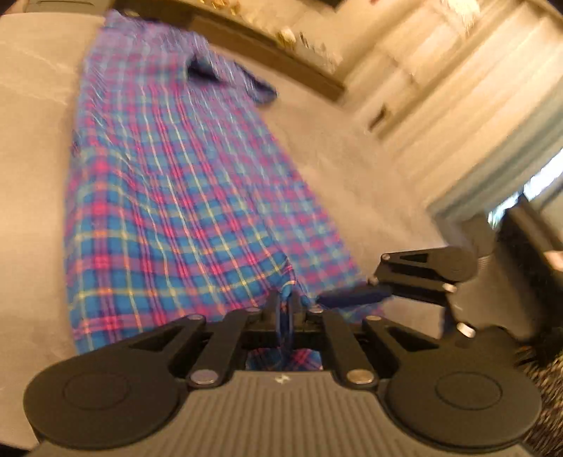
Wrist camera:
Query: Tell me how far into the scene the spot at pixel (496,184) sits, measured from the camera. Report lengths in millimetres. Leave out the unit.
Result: 1198
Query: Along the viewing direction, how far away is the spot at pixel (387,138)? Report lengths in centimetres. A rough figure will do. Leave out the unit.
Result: 180
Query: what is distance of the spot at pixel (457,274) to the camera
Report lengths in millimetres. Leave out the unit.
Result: 154
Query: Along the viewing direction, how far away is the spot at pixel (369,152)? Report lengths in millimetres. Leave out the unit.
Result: 623
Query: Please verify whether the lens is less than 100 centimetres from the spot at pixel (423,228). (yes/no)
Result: yes
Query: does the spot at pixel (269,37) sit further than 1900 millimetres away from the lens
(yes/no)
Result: no
